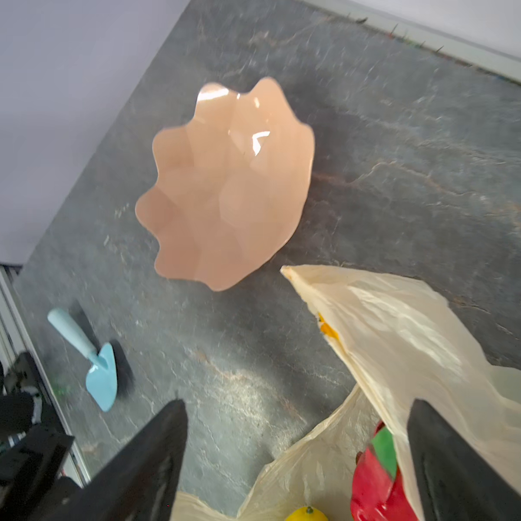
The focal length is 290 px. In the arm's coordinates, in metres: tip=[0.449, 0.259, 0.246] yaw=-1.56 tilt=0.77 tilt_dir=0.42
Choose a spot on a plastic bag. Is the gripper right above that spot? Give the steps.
Plastic bag: pixel (393, 331)
Spot straight below the gripper: (346, 373)
Gap right in the image ~ 0.028 m
Gap up in the image ~ 0.023 m
Image right, in the arm's axes = (cos(yaw), sin(yaw)) = (cos(-1.56), sin(-1.56)) = (0.011, -1.000)
Image up, in the arm's axes = (-sin(yaw), cos(yaw)) = (1.000, 0.011)
Move = gap right * image right + gap up * image up = 0.028 * (0.011, -1.000) + 0.023 * (1.000, 0.011) = (0.023, -0.028) m
Goal = tip + move = (0.449, 0.259) + (0.023, -0.028) = (0.472, 0.231) m
Distance to move = sqrt(0.023**2 + (-0.028)**2) = 0.036 m
Lined up (within 0.02 m)? 0.036 >= 0.02, so no
